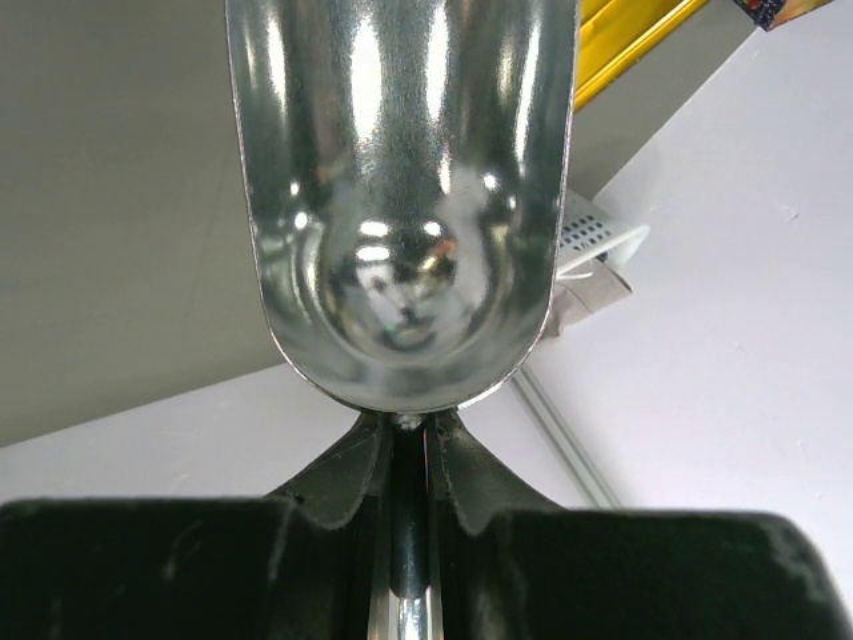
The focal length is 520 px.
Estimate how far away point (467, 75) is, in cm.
9.9
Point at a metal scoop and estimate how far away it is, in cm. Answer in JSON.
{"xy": [404, 123], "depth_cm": 10.1}
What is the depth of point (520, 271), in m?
0.113
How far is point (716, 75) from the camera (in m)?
0.567
